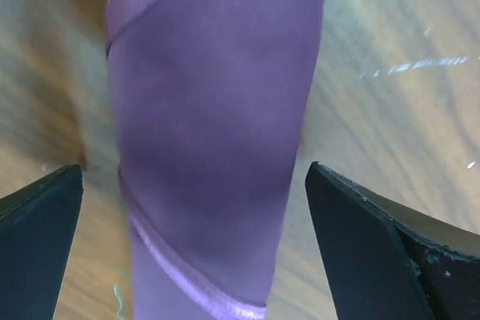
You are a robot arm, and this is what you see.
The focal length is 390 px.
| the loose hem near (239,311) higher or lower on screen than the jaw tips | Lower |
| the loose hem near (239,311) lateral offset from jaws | Right by 17 millimetres |
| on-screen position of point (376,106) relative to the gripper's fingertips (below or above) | Above |
